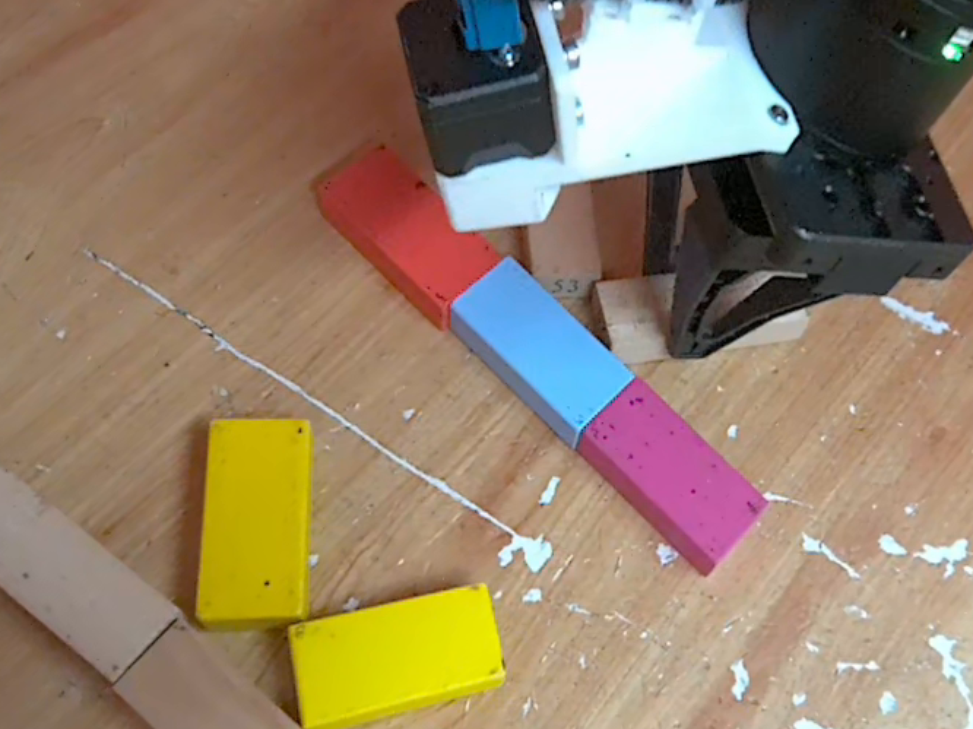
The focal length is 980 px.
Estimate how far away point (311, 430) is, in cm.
30.4
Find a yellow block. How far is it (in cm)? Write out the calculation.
Position in the image: (399, 656)
Opposite edges: (296, 682), (499, 637)
Apparent span = sqrt((499 - 296)^2 + (682 - 637)^2) = 208 px
Real span ≈ 5.8 cm
Depth = focal length * real span / apparent span = 980 * 5.8 / 208 = 27.3 cm
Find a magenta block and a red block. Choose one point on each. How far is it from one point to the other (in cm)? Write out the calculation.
Magenta block: at (653, 456), depth ≈ 32.1 cm
Red block: at (380, 206), depth ≈ 33.8 cm
Gap across the image ≈ 12.4 cm
Depth gap = 33.8 - 32.1 = 1.7 cm
Total distance = sqrt(gap across the image^2 + depth gap^2) = sqrt(12.4^2 + 1.7^2) = 12.5 cm
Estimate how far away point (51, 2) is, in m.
0.358
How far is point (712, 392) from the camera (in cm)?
35.0
